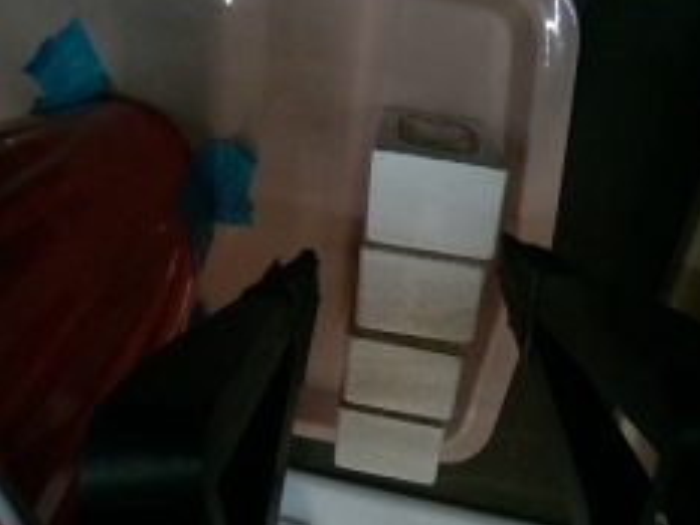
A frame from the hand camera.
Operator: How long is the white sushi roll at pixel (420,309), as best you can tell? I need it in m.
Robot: Around 0.035 m
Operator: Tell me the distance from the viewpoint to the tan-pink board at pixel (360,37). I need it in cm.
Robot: Around 15.3 cm
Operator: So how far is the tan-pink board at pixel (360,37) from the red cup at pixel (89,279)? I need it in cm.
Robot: Around 9.2 cm
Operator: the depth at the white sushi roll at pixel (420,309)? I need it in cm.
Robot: Around 14.2 cm
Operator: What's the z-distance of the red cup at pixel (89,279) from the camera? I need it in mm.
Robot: Around 108 mm
